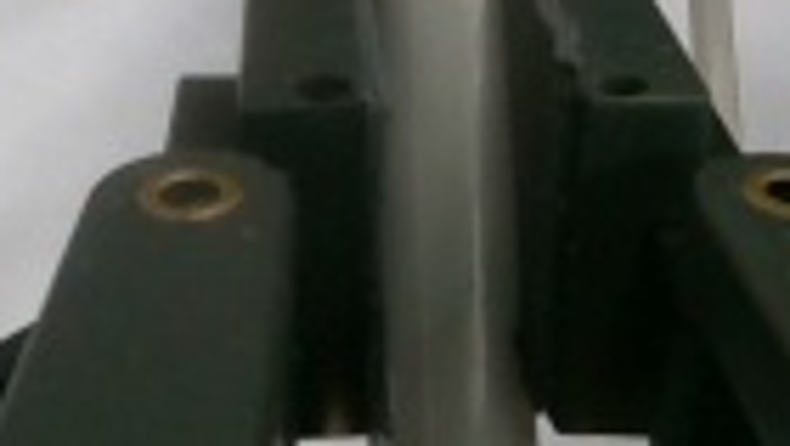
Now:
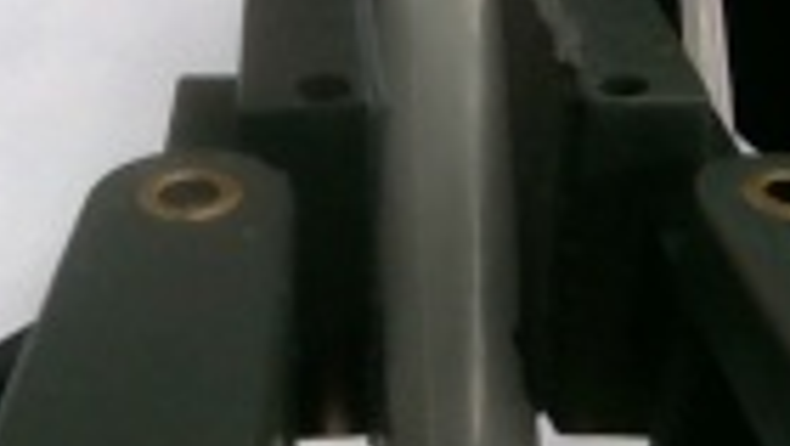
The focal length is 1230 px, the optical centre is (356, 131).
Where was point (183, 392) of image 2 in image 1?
on the gripper
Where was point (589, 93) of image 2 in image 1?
on the gripper
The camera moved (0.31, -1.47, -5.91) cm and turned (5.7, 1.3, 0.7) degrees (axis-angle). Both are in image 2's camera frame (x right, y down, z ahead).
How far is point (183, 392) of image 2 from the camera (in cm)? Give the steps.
In image 1: it moves with the camera, so can't triangulate
Estimated depth ≈ 6.0 cm
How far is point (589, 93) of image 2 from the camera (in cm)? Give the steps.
In image 1: it moves with the camera, so can't triangulate
Estimated depth ≈ 8.5 cm
